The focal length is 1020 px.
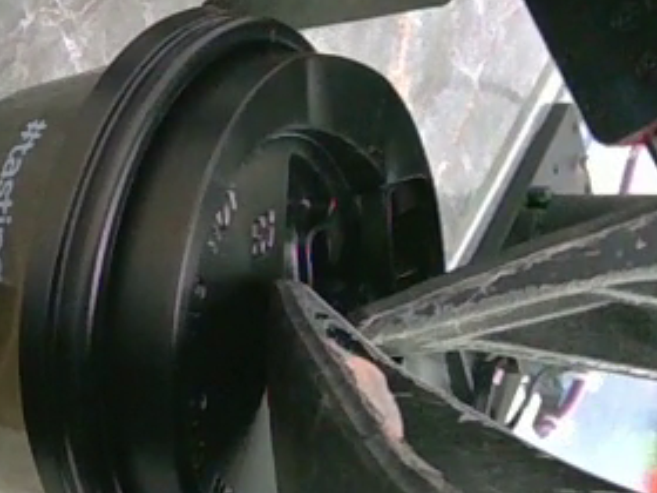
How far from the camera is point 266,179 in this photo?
143mm

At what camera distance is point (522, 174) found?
53.4cm

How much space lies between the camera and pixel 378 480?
3.34 inches

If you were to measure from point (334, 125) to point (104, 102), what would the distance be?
0.040 meters

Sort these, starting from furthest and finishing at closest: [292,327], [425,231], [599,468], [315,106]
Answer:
[599,468] > [425,231] > [315,106] > [292,327]

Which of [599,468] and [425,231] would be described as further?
[599,468]

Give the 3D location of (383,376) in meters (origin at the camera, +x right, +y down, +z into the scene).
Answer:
(0.005, 0.013, 0.110)

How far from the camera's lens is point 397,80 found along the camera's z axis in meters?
0.418

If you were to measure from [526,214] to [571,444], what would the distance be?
164 millimetres

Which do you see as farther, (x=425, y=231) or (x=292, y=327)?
(x=425, y=231)

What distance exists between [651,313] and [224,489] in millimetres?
94

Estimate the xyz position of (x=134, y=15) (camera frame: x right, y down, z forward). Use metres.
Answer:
(-0.053, -0.063, 0.272)

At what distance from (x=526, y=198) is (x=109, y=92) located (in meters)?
0.413

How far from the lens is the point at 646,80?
0.656 feet

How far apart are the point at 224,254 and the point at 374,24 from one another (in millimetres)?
281

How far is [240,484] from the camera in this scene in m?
0.136

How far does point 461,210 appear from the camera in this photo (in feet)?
1.563

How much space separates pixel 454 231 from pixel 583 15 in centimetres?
26.7

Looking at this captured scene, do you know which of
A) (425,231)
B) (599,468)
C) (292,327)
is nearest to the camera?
(292,327)

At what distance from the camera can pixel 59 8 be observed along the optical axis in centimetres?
24.6

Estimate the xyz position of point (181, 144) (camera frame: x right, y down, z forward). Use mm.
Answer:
(-19, -13, 129)

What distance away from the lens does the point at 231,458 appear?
0.442 feet
